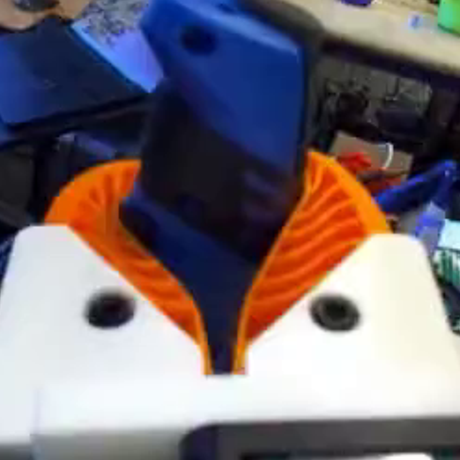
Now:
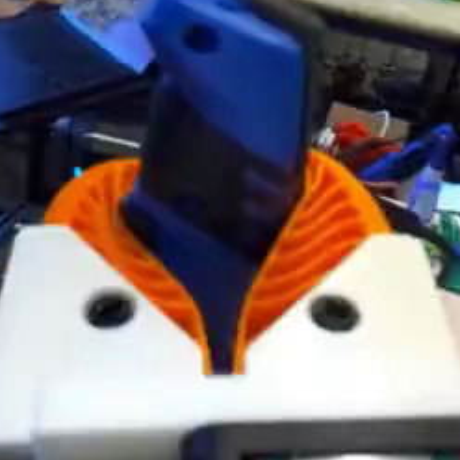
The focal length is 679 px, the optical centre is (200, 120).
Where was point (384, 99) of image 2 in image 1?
[387, 130]
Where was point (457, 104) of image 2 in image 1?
[459, 141]
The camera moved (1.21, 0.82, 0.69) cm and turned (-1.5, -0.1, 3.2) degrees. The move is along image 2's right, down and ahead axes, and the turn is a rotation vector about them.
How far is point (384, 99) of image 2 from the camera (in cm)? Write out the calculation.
Match in image 1: (387, 130)
Lens distortion: small
Without the rotation = (387, 130) rotated by (1.5, 0.1, -3.2) degrees = (388, 102)
Disparity in x = 388 - 384 = 4 px, too small to triangulate
Depth by eye: about 272.2 cm
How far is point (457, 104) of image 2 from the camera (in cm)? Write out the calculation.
Match in image 1: (459, 141)
Lens distortion: small
Without the rotation = (459, 141) rotated by (1.5, 0.1, -3.2) degrees = (461, 109)
Disparity in y = 109 - 104 = 5 px, too small to triangulate
Depth by eye: about 240.7 cm
